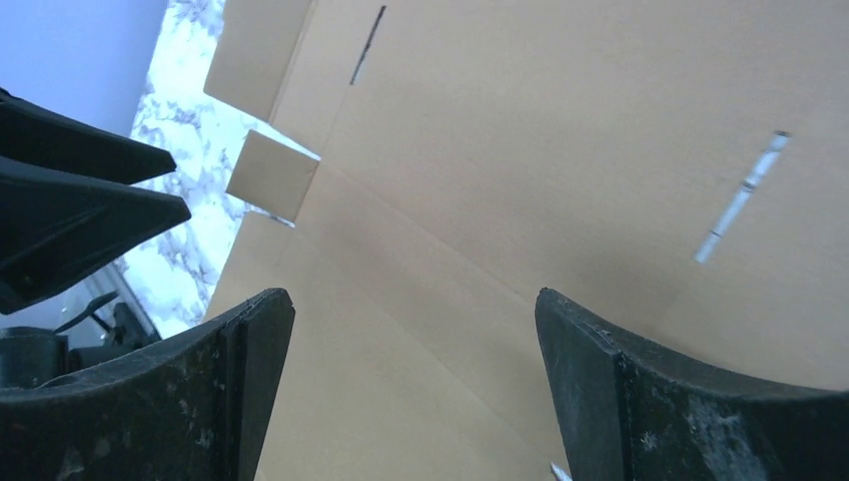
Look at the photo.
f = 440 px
Q1. Find the depth of the cardboard at [272, 172]. Use m. Roughly is fine.
A1. Maybe 0.35 m.

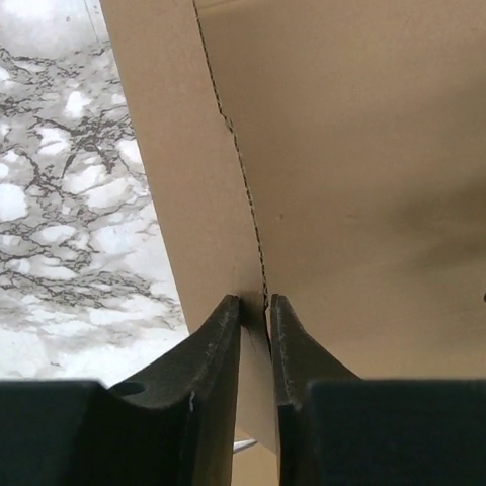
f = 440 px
Q2. Find the depth of the cardboard at [354, 126]. Use m. Roughly is fine.
A2. Maybe 0.22 m.

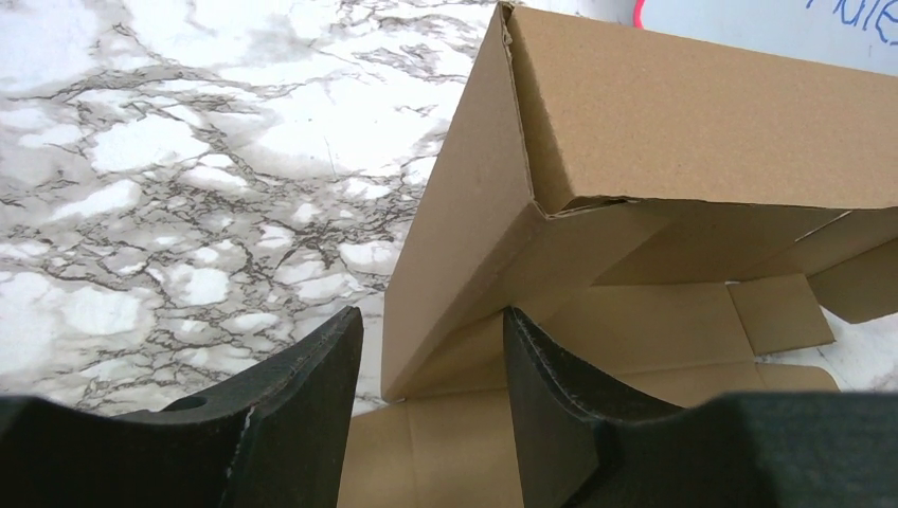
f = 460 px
Q3. Find the depth of the cardboard at [659, 201]. Use m. Roughly is fine.
A3. Maybe 0.10 m.

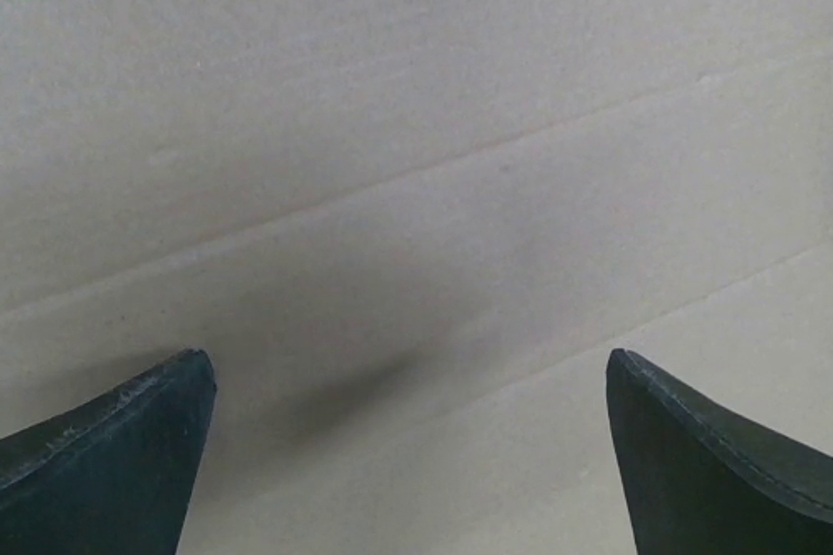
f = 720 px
Q4. Find the depth of the cardboard at [402, 132]. Use m. Roughly is fine.
A4. Maybe 0.16 m.

